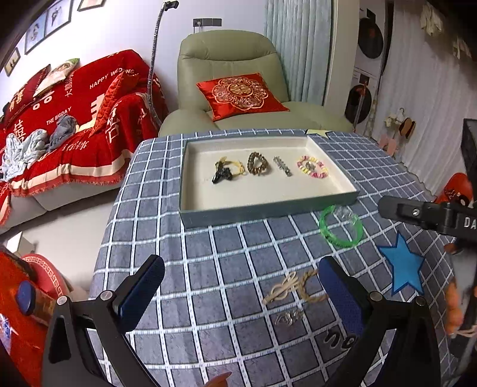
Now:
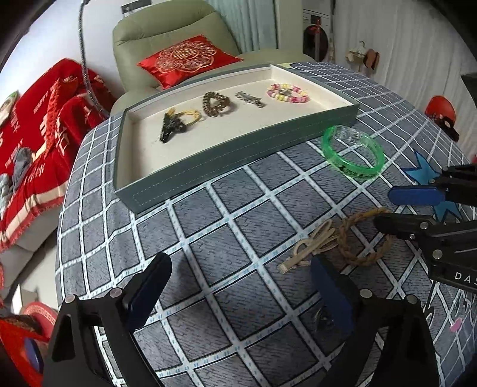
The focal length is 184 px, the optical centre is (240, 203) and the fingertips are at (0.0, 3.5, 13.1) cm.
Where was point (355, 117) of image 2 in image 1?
[355, 198]
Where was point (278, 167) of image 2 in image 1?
[285, 226]
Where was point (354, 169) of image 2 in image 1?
[334, 240]
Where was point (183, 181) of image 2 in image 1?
[223, 218]
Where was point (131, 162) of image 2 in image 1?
[186, 189]
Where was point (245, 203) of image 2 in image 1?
[258, 243]
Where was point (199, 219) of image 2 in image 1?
[228, 244]
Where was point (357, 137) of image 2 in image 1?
[349, 216]
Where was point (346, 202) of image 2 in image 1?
[321, 260]
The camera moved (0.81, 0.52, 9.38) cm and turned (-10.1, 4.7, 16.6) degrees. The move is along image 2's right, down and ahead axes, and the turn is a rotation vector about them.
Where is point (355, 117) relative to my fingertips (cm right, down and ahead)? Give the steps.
Same point in image 1: (355, 198)
Lens distortion: too large to triangulate
Estimated depth ≈ 18.9 cm
Right of the camera ≈ 15.1 cm
Down from the camera ≈ -11.4 cm
From the fingertips = (right, down, depth) - fingertips = (15.1, -11.4, 18.9) - (0.0, 3.5, 13.1) = (15.1, -14.9, 5.8) cm
Between the fingers? no
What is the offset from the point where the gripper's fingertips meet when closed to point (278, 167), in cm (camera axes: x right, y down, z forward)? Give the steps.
Same point in image 1: (285, 226)
Lens distortion: too large to triangulate
Estimated depth ≈ 16.7 cm
Right of the camera ≈ 3.6 cm
Down from the camera ≈ -3.4 cm
From the fingertips = (right, down, depth) - fingertips = (3.6, -3.4, 16.7) - (0.0, 3.5, 13.1) = (3.6, -6.9, 3.6) cm
Between the fingers? no
